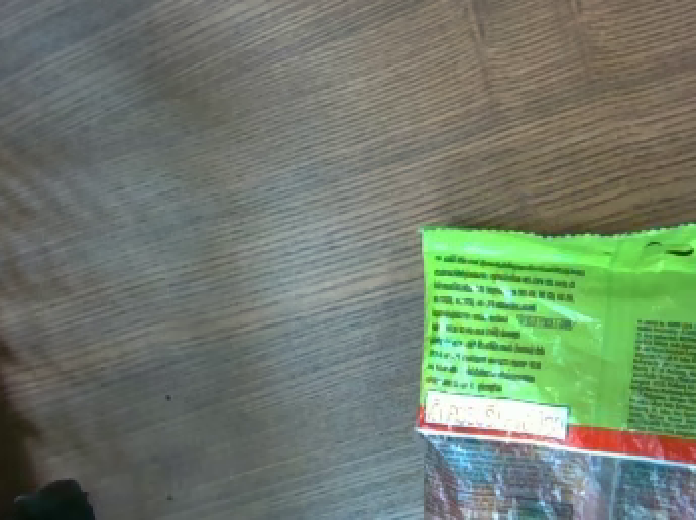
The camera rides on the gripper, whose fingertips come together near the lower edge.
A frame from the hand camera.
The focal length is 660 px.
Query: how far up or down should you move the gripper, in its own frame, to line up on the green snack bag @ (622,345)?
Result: down 43mm
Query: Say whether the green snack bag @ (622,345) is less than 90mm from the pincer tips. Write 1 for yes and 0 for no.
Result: 0
